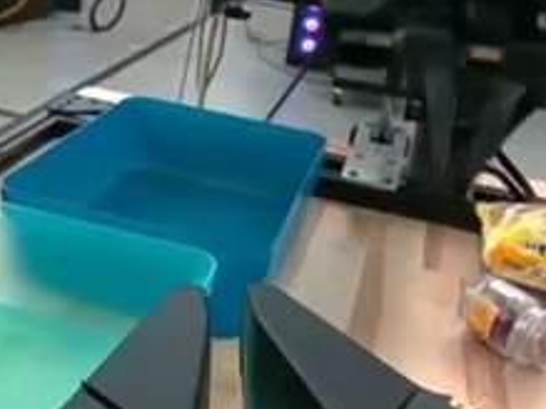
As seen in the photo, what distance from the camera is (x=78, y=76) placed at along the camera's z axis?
388.6cm

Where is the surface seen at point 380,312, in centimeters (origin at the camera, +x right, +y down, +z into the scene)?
(7.2, 7.5, 58.2)

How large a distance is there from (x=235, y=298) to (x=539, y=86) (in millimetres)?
210

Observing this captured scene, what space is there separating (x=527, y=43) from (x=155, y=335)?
0.407 metres

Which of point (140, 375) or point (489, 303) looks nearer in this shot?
point (140, 375)

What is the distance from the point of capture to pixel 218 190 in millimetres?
729

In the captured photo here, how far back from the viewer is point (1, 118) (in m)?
3.220

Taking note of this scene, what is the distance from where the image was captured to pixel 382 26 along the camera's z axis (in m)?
0.487

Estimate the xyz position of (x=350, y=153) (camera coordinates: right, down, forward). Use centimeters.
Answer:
(7.2, -5.0, 80.9)

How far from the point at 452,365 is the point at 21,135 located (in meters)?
0.426

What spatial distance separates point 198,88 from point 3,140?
718 millimetres

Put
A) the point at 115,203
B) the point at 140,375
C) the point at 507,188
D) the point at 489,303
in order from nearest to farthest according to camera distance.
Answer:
1. the point at 140,375
2. the point at 489,303
3. the point at 115,203
4. the point at 507,188

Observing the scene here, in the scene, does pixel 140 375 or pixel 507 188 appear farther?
pixel 507 188

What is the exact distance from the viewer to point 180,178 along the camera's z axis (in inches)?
29.12

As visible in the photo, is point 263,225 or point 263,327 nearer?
point 263,327

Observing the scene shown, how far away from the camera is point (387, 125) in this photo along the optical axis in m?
0.900

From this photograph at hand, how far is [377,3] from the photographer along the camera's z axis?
481mm

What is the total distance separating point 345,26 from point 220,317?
0.193 metres

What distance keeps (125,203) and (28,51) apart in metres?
3.815

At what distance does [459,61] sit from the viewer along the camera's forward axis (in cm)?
46.8

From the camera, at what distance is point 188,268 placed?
47.2 centimetres

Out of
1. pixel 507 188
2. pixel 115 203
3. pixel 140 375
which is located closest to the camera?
pixel 140 375

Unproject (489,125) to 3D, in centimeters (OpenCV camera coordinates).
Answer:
(11.8, -4.4, 46.9)
